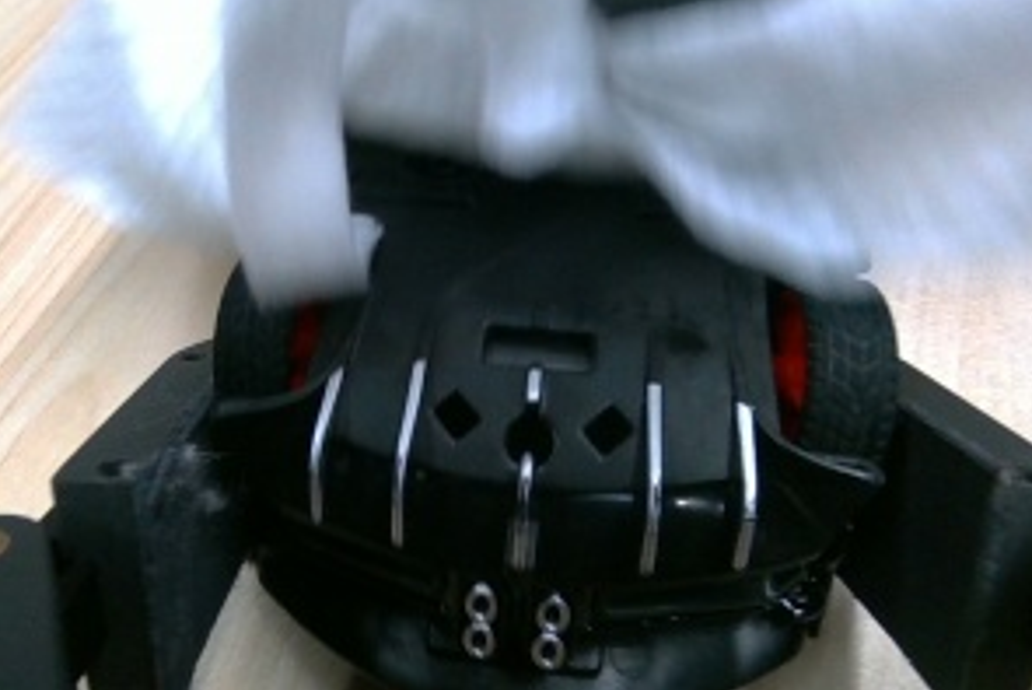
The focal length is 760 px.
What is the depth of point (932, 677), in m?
0.07
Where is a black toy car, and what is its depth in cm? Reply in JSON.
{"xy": [547, 443], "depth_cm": 6.8}
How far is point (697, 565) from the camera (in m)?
0.07
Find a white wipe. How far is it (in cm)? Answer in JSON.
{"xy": [925, 106], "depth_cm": 6.6}
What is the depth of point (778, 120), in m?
0.07
